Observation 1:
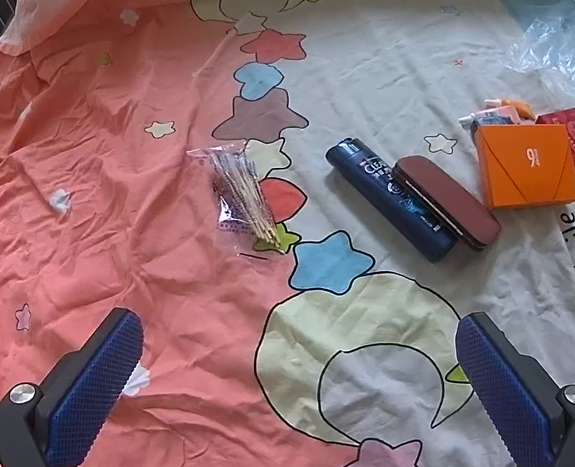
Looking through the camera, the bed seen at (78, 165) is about 37.7 cm away.
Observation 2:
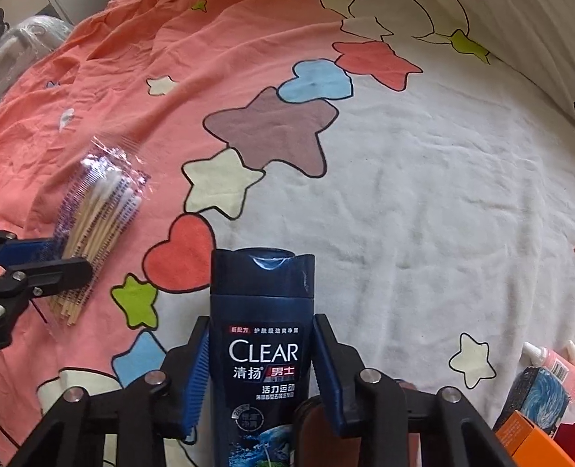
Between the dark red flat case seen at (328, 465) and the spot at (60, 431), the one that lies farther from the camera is the dark red flat case seen at (328, 465).
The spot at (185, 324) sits 13.4 cm from the camera.
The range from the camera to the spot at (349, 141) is 17.0 cm.
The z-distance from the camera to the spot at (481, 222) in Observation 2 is 14.4 cm.
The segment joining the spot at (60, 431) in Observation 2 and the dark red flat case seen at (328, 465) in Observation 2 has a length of 8.8 cm.
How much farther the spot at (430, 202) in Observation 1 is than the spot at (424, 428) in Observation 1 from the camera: 4.0 cm.
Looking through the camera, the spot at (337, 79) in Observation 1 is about 40.3 cm away.
